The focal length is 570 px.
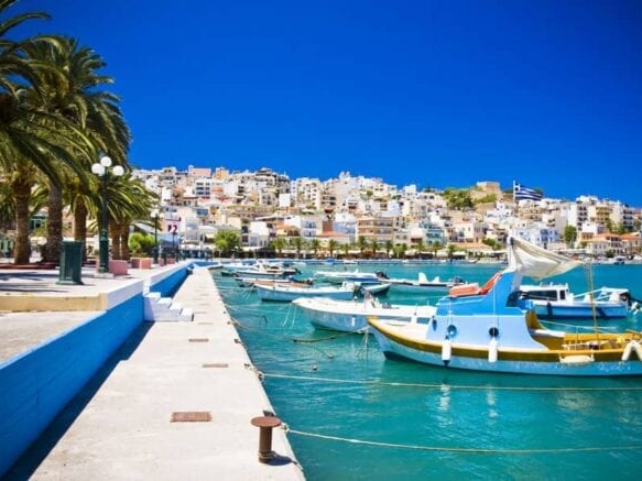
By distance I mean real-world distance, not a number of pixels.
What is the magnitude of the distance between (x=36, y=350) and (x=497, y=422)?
9875 mm

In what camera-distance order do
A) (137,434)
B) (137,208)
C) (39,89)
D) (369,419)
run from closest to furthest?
(137,434) < (369,419) < (39,89) < (137,208)

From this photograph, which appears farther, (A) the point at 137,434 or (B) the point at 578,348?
(B) the point at 578,348

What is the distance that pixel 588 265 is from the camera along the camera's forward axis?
1767 cm

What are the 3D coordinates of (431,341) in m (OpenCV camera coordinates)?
(3.38, 3.11, 17.37)

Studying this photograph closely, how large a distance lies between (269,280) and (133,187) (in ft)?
56.3

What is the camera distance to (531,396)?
1502cm

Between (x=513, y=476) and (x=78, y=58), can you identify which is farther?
(x=78, y=58)

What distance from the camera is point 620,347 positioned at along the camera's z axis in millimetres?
17079

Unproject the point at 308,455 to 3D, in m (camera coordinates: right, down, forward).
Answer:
(-0.21, 3.78, 10.06)

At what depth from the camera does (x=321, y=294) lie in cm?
3996

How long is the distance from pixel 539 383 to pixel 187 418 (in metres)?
11.8

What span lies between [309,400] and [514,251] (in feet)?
27.9

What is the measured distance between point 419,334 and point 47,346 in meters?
13.7

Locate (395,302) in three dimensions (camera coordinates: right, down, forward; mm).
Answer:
(5952, 4895, 45027)

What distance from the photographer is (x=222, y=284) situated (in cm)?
5684

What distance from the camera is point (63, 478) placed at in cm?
576

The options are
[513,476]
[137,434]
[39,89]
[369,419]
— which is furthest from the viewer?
[39,89]

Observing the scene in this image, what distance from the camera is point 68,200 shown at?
108 feet

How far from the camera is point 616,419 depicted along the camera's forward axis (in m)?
13.2

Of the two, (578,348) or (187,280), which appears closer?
(578,348)

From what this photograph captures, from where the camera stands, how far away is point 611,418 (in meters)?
13.3

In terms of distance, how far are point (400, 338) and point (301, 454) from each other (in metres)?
8.44
